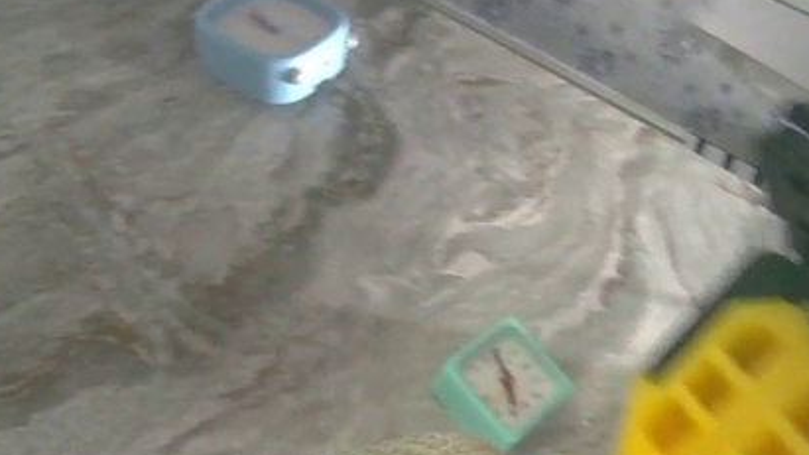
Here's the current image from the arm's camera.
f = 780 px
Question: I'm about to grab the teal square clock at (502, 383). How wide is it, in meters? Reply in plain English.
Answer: The estimated width of the teal square clock at (502, 383) is 0.068 m.

